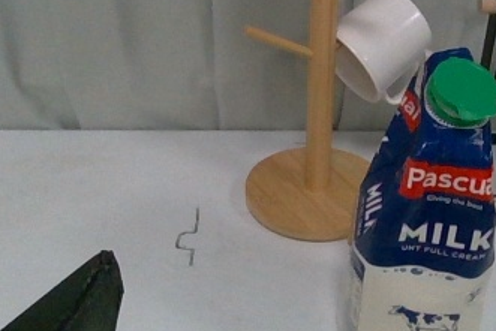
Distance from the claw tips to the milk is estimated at 0.202 meters.
